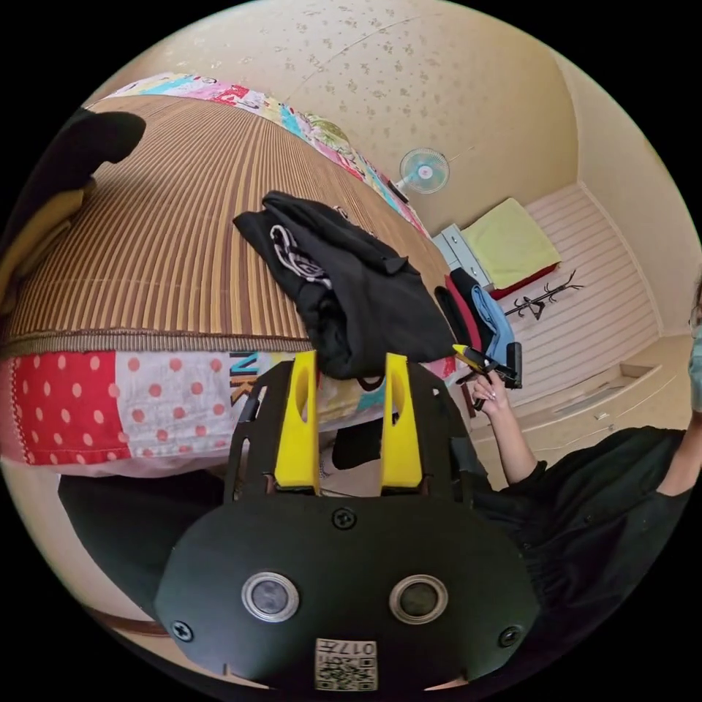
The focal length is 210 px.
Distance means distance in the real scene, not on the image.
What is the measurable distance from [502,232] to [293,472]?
10.055 ft

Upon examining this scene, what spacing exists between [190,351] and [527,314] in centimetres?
307.1

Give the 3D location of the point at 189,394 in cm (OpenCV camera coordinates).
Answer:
(-12.3, 2.8, 12.5)

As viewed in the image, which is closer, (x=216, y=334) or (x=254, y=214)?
(x=216, y=334)

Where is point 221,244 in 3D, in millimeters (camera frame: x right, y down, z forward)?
(-140, -121, 174)

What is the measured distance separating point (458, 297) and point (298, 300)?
82.6 cm

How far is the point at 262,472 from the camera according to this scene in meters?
0.062

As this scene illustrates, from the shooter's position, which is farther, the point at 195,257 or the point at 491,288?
the point at 491,288

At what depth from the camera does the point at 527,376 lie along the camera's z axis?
7.082ft

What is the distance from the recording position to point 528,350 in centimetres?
212.7

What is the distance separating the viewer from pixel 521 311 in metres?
2.032

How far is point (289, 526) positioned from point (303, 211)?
0.953 feet

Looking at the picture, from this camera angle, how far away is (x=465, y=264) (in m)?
2.110

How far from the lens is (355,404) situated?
0.273 m

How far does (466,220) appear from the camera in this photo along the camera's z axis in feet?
7.063

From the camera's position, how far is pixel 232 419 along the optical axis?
0.152 m

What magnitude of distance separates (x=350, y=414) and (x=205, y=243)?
0.271 metres

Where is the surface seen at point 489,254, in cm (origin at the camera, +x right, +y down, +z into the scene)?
(168.6, -128.1, 203.2)

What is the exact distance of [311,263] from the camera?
0.701ft

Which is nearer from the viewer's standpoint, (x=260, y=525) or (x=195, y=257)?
(x=260, y=525)

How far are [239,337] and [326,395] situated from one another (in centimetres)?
11.3

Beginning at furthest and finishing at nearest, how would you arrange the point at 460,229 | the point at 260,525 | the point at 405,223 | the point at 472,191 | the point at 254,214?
the point at 460,229 > the point at 472,191 > the point at 405,223 > the point at 254,214 > the point at 260,525

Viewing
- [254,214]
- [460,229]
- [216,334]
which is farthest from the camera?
[460,229]
